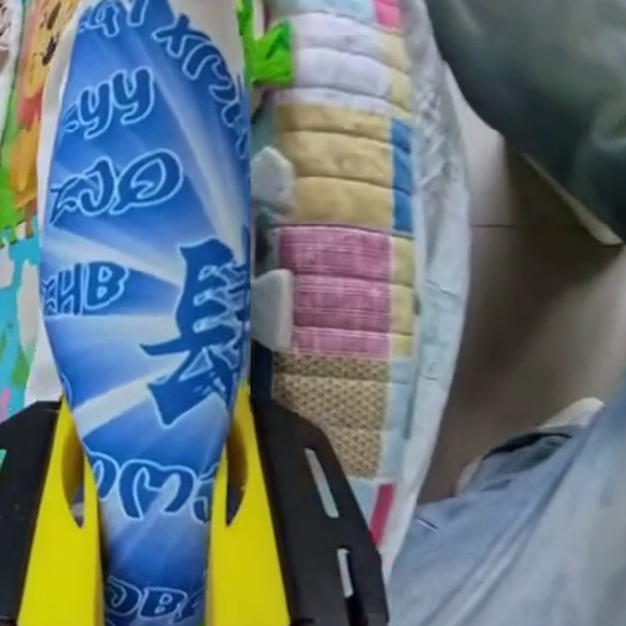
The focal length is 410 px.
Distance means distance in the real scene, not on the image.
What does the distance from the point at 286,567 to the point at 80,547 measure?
39mm

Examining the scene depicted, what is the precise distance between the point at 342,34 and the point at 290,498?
13.54 inches

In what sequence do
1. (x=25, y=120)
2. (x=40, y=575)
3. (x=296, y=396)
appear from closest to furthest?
1. (x=40, y=575)
2. (x=296, y=396)
3. (x=25, y=120)

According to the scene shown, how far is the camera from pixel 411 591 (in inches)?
13.98

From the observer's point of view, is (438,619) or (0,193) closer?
(438,619)

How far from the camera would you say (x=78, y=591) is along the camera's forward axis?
51 millimetres

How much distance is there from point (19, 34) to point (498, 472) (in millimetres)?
1237

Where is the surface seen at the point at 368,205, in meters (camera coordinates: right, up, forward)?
(0.043, 0.077, 0.308)

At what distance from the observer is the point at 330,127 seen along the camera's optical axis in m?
0.30

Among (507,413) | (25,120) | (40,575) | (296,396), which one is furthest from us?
(507,413)

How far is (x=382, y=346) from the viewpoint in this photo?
306 mm

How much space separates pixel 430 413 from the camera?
0.42 meters

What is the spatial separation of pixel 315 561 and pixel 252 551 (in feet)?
0.04

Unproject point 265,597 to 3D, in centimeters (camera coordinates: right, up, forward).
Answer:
(-0.5, -4.8, 6.1)

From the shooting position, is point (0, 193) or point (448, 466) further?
point (448, 466)

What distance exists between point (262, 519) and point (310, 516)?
0.034ft

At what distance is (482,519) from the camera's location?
39.6 cm

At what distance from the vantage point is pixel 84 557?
57mm

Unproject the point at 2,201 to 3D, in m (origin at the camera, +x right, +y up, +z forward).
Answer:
(-0.587, 0.251, 0.652)

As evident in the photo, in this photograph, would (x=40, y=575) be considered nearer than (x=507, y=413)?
Yes

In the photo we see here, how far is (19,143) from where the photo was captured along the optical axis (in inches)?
23.48

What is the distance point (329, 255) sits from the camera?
0.30m

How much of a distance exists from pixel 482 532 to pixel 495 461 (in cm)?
27.9
